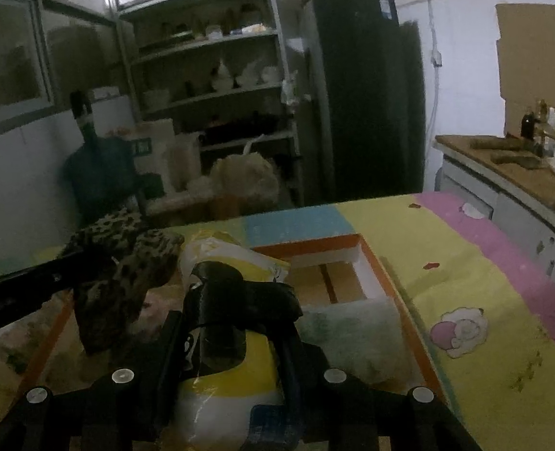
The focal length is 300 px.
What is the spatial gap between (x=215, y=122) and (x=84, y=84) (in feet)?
3.08

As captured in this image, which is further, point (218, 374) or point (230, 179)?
point (230, 179)

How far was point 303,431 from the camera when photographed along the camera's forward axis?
6.9 centimetres

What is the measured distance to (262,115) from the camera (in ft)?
6.38

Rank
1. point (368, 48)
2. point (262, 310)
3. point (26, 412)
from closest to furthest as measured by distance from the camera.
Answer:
point (26, 412) < point (262, 310) < point (368, 48)

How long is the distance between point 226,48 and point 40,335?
206.8cm

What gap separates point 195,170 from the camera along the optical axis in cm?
144.7

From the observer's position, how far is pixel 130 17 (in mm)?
1438

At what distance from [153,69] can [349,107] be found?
1346mm

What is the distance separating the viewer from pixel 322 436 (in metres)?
0.07

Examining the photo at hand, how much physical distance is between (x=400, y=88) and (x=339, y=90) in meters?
0.43

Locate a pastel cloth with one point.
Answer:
[502, 297]

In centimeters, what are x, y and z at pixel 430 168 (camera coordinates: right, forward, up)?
(112.0, 191.1, 41.7)

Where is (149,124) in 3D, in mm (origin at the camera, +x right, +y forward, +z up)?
(-551, 1170, 459)

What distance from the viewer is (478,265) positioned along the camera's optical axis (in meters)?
0.27

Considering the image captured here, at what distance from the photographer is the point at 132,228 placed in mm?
177

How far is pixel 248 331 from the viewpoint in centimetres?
9.7

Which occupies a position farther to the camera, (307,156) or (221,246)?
(307,156)
